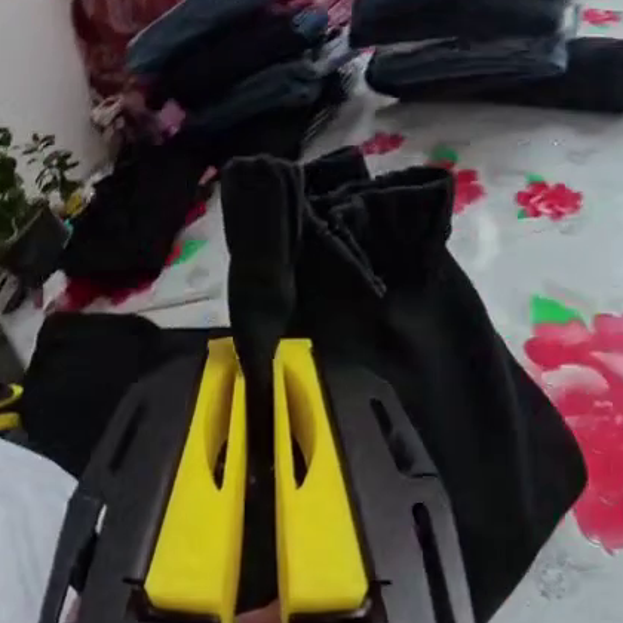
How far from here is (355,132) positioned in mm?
746

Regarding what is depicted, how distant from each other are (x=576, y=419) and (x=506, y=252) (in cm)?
19.9

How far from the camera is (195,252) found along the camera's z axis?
2.279 ft

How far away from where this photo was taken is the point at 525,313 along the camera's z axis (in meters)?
0.374

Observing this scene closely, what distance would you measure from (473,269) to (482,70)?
1.235 feet

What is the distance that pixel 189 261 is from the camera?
0.683 meters

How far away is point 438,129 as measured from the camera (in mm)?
641

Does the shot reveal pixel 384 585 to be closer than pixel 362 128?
Yes

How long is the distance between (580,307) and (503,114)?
40.0cm

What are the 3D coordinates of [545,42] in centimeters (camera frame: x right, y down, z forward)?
(35.2, -38.4, 48.8)

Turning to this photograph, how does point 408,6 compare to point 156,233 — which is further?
point 156,233

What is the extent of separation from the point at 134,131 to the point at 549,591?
4.646ft

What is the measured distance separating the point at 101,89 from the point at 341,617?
1624 mm

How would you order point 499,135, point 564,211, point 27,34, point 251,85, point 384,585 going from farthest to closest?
point 27,34
point 251,85
point 499,135
point 564,211
point 384,585

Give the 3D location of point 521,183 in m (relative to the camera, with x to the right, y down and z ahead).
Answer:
(0.271, -0.163, 0.491)

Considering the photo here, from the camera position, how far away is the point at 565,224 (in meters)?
0.420

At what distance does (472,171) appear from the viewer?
54.3 centimetres

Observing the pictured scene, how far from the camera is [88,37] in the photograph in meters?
1.154

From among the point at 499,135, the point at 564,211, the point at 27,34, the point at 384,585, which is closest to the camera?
the point at 384,585

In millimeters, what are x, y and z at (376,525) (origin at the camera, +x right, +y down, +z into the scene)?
(12, 37, 66)

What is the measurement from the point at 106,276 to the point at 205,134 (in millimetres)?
354

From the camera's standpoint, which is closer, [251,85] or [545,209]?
[545,209]

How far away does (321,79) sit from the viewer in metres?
0.738
